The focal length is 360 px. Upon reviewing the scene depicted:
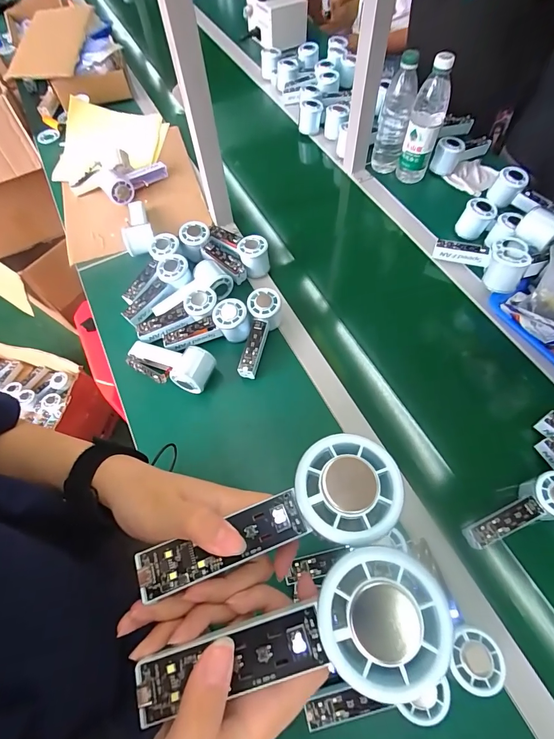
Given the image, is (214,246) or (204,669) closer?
(204,669)

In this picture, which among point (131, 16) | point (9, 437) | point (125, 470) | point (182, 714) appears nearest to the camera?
point (182, 714)

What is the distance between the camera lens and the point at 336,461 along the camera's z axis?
200 mm

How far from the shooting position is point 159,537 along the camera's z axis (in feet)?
0.669

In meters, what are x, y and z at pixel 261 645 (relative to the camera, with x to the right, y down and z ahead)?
(-0.008, 0.136, 0.176)

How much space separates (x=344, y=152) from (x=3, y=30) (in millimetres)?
1273

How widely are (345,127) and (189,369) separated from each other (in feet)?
2.201

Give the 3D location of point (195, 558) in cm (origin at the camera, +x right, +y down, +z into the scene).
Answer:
(-4.5, 10.5, 19.9)

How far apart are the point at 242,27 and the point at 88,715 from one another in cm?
164.5

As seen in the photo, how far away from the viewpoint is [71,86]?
35.38 inches

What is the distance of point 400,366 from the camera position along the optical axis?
1224mm

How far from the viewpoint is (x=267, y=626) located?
17.9cm

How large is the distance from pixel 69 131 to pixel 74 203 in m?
0.278

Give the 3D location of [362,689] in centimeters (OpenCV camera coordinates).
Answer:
(3.7, 13.7, 15.4)

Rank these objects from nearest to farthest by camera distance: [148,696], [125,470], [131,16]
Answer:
[148,696], [125,470], [131,16]

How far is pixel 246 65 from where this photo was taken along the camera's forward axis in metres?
1.082

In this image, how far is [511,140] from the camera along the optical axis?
32.27 inches

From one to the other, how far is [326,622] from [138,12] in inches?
87.12

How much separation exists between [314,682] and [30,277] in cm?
137.9

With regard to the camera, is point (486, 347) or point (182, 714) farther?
point (486, 347)

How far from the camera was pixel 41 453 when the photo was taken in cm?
28.0

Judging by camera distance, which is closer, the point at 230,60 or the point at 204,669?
the point at 204,669

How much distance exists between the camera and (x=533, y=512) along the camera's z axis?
1.493 ft
